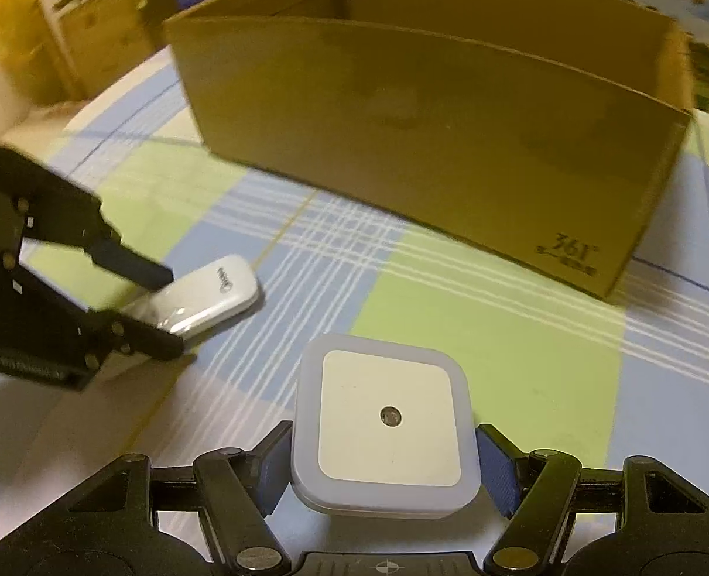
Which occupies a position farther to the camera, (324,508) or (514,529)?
(324,508)

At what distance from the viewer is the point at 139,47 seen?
990mm

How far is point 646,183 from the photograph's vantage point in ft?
0.516

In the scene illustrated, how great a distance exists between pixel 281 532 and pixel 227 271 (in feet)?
0.479

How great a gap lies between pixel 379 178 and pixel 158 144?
0.247 meters

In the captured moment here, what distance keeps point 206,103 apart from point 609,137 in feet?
0.900

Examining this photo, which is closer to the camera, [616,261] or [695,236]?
[616,261]

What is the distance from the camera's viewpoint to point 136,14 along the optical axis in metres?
0.908

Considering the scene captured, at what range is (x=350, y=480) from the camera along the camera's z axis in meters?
0.108

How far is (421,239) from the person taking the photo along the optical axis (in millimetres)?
269

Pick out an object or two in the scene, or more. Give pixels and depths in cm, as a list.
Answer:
- square white night light [388,426]: 12.3 cm
- brown box [435,157]: 22.4 cm

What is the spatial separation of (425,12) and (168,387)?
38.2 cm

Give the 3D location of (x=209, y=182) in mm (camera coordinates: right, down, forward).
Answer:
(-116, -86, 331)

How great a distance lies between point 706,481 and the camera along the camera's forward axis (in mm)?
152

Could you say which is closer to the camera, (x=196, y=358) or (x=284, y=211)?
(x=196, y=358)

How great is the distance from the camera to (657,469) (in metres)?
0.069

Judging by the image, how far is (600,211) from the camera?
183mm

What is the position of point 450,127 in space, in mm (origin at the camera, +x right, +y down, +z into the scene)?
(46, -80, 203)
